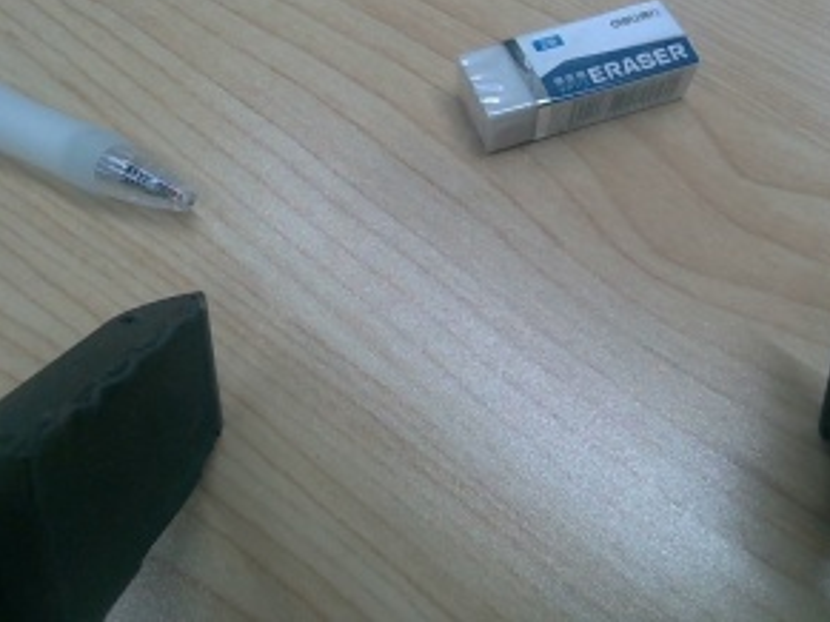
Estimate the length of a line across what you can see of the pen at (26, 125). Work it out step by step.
Real size ~ 1.1 cm
Edges: (12, 158), (36, 103)
Size in the image = sqrt((36 - 12)**2 + (158 - 103)**2) = 60 px
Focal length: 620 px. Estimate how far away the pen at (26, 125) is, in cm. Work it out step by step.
Depth = focal length * real size / size in the image = 620 * 1.1 / 60 = 11.4 cm
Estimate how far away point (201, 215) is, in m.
0.114
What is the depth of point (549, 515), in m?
0.091
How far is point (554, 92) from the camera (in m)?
0.113
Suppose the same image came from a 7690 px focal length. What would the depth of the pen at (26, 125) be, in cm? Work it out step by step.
Depth = focal length * real size / size in the image = 7690 * 1.1 / 60 = 141.0 cm
